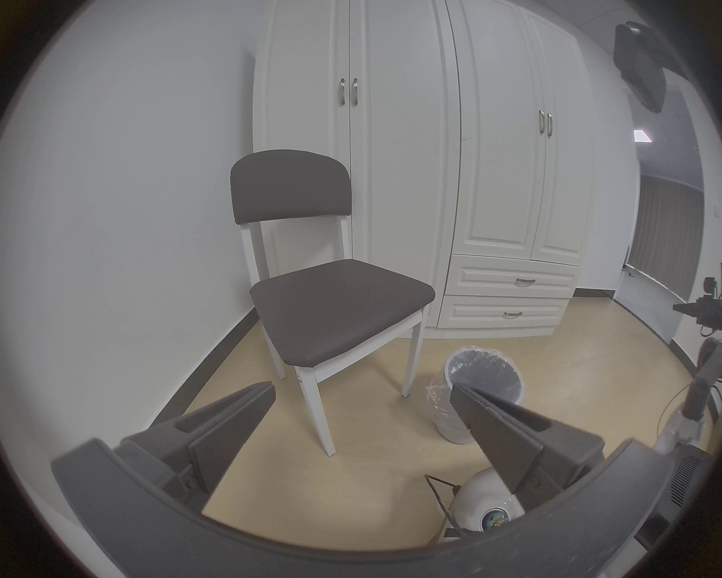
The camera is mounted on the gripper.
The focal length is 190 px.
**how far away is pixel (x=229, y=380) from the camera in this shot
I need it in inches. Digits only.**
26.8

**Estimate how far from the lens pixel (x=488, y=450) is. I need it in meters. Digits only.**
0.055

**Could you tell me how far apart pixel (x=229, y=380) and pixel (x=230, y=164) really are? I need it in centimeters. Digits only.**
98.7

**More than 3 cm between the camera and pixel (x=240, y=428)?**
Yes.

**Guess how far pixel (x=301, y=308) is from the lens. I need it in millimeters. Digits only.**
379

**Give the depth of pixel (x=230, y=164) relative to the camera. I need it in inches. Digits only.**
28.7

